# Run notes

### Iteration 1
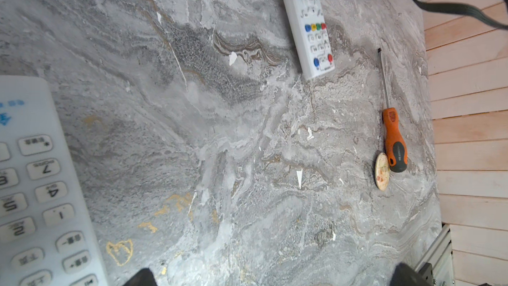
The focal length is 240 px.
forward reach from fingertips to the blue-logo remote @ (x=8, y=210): 2 cm

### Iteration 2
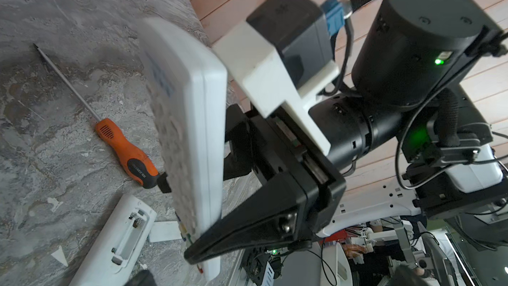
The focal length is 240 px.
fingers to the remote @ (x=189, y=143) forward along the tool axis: 3 cm

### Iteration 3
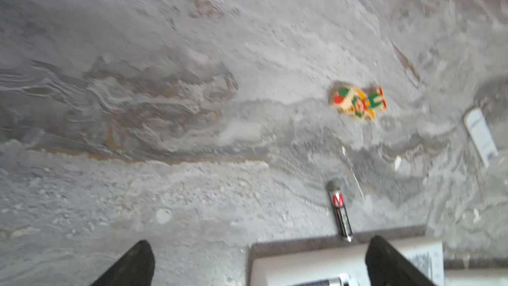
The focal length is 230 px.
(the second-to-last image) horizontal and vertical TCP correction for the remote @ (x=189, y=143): Left: 3 cm / up: 4 cm
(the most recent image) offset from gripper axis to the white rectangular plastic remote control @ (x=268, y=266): Right: 1 cm / down: 8 cm
